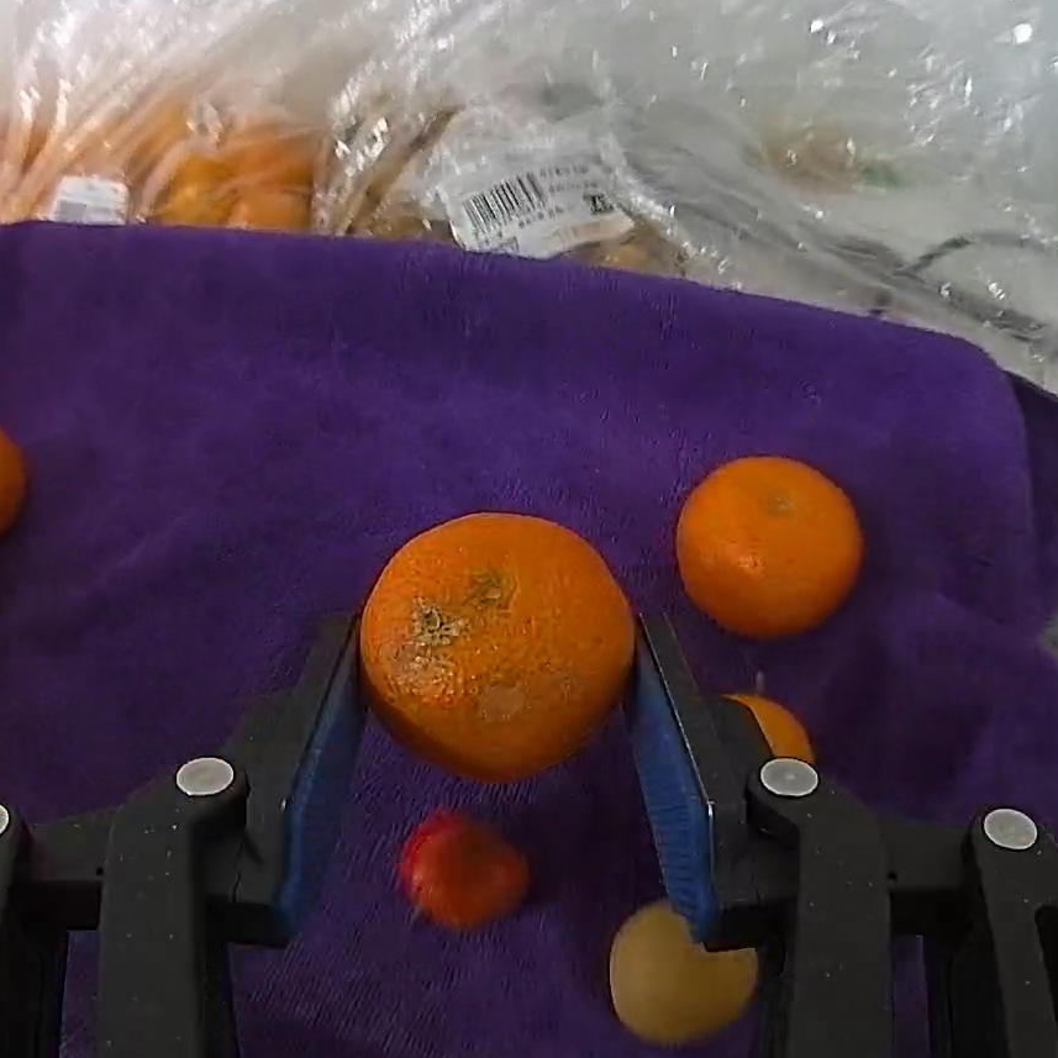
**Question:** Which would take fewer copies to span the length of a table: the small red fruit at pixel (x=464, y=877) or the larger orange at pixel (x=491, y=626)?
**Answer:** The larger orange.

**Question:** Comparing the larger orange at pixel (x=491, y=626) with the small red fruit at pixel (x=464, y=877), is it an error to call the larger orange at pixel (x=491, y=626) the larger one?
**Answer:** No.

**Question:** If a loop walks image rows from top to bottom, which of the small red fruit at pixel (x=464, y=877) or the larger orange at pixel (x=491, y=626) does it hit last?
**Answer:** The small red fruit.

